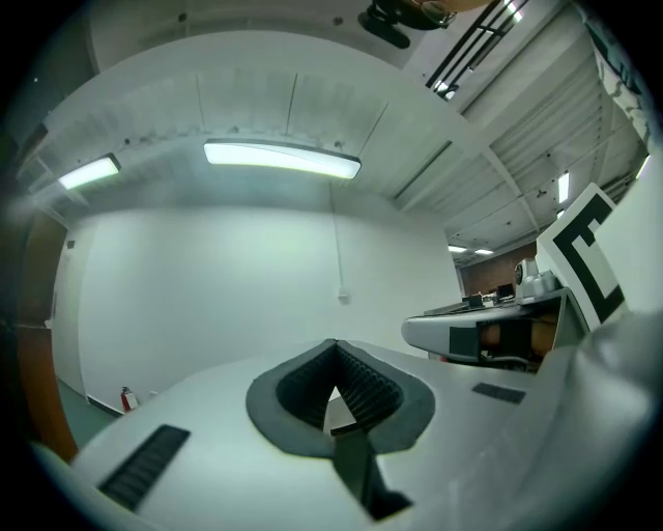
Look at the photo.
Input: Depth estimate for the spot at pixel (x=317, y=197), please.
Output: About 164.1cm.
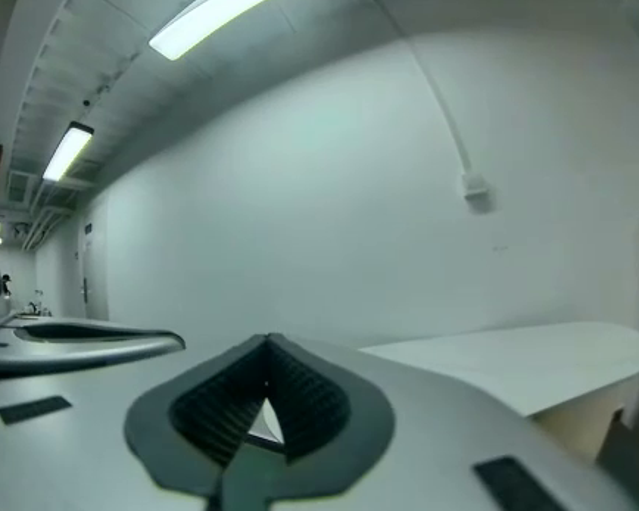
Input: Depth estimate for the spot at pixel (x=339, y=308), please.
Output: About 101.2cm.
